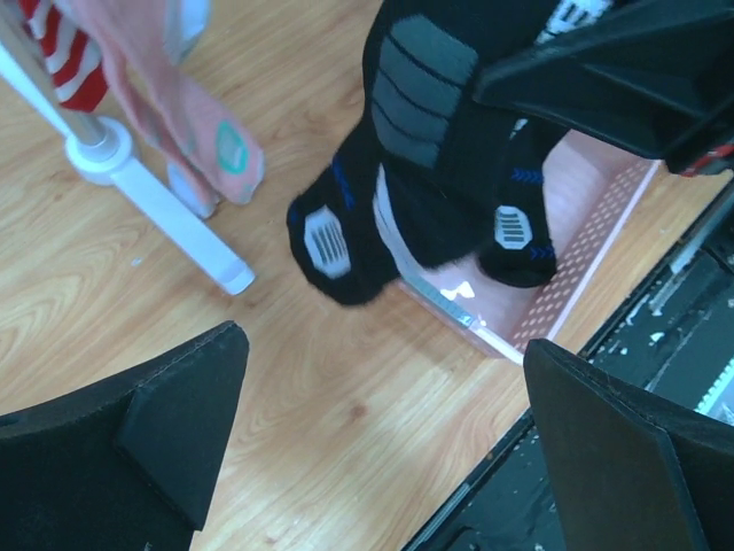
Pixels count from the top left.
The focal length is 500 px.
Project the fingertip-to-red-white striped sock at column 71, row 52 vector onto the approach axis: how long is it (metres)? Around 0.229 meters
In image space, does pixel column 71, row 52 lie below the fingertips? No
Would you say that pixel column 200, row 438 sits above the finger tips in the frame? No
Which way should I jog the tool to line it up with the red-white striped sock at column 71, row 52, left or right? Left
